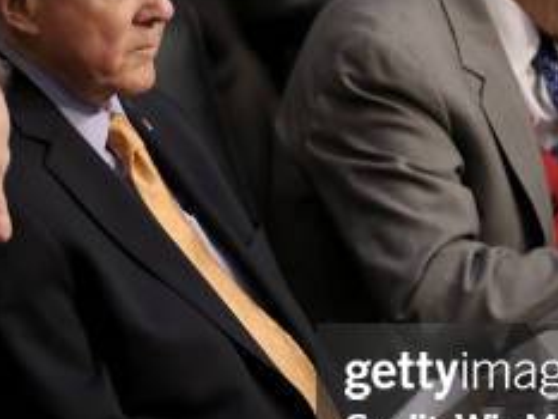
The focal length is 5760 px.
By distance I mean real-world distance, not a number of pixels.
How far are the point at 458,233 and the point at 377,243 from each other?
109mm

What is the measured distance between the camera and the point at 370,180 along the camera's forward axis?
7.21 meters

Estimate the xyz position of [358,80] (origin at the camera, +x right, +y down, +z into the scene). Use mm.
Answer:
(100, -164, 7304)

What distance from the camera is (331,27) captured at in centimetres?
746

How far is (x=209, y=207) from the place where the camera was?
22.5 feet

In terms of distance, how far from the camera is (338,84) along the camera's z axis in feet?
24.1

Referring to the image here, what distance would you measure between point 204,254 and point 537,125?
1090mm

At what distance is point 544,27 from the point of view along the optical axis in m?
7.59

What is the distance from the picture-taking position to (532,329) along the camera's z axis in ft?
22.9

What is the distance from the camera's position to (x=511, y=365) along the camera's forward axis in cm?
638

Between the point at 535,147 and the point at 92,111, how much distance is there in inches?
41.5

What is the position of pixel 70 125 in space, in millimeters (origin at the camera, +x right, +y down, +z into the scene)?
(-234, -94, 6470)

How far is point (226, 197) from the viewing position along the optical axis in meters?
6.93

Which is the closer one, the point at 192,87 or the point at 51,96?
the point at 51,96

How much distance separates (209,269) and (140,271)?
0.93 feet

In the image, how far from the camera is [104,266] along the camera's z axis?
627 centimetres

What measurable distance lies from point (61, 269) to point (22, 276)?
0.07 meters

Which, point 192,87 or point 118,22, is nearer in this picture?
point 118,22

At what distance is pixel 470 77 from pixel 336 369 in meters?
0.68

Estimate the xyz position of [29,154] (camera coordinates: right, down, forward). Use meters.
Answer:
(-0.27, -0.06, 6.35)
